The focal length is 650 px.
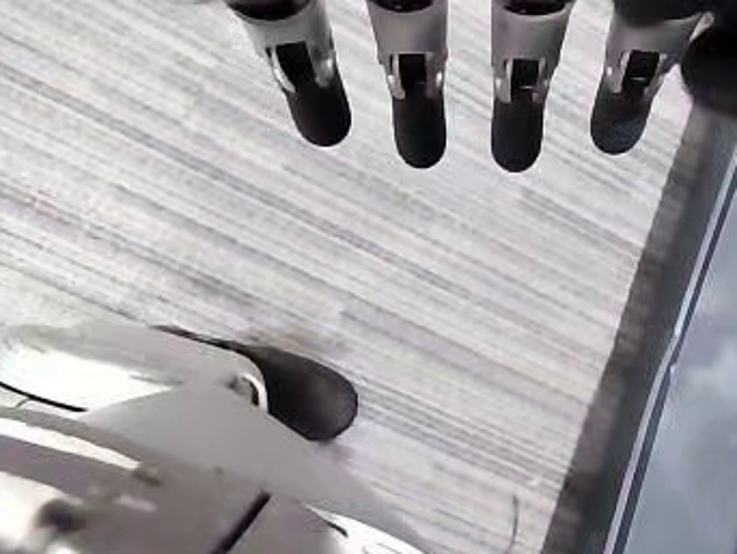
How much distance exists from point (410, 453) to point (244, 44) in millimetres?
402

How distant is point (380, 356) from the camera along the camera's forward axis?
597 mm

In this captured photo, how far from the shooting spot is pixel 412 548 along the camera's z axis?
219 mm

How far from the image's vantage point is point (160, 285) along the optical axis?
589mm

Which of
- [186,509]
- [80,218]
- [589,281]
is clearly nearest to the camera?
[186,509]

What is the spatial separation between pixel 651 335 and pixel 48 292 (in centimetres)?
50.9

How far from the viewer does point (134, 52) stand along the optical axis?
63.1cm

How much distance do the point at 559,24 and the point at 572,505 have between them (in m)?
0.52

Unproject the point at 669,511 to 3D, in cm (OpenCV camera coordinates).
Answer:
(22.6, 17.8, 45.9)

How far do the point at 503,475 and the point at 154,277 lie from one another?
346mm

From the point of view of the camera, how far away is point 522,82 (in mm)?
182

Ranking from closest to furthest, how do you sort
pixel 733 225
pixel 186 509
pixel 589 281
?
1. pixel 186 509
2. pixel 733 225
3. pixel 589 281

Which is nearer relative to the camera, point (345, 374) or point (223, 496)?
point (223, 496)

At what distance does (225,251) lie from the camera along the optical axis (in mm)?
602

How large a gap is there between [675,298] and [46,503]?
492 millimetres

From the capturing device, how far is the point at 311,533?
0.579ft

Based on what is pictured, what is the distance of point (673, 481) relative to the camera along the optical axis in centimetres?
46.6

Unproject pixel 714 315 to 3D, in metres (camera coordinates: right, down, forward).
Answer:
(0.285, 0.031, 0.502)

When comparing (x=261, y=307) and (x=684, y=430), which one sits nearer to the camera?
(x=684, y=430)

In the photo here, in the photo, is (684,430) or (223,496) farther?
(684,430)

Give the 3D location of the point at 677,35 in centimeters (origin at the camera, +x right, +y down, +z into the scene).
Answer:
(7.2, -5.7, 14.6)

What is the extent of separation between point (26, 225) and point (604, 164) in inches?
20.81

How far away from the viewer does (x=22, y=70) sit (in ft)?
2.02
